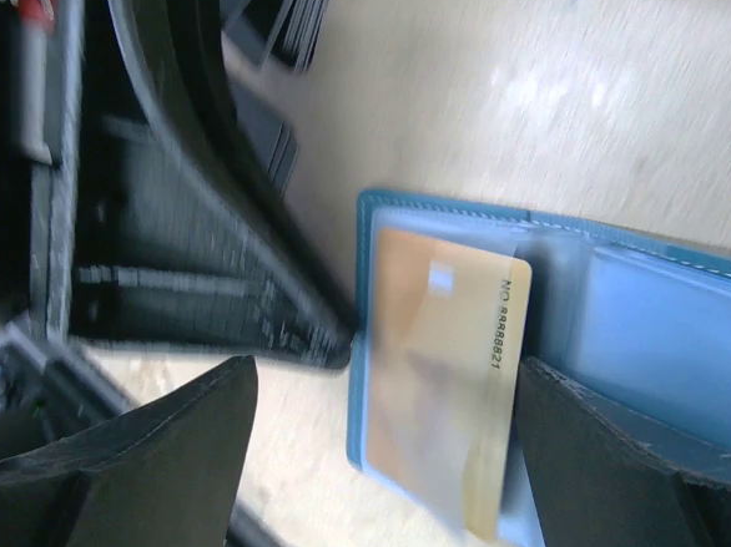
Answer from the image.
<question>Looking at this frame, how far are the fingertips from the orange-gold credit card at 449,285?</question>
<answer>32 millimetres</answer>
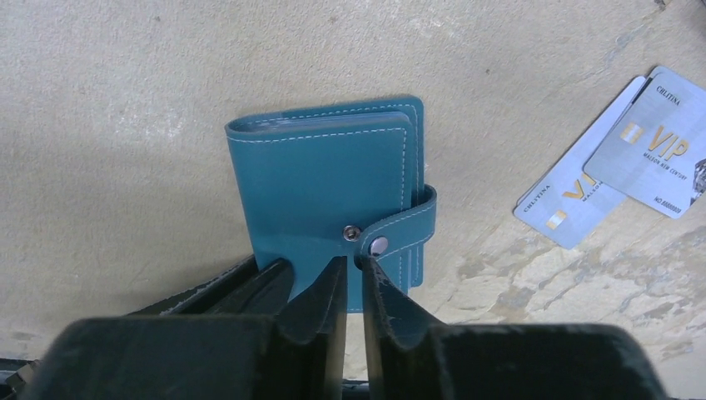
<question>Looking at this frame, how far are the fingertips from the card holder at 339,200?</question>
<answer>29 millimetres</answer>
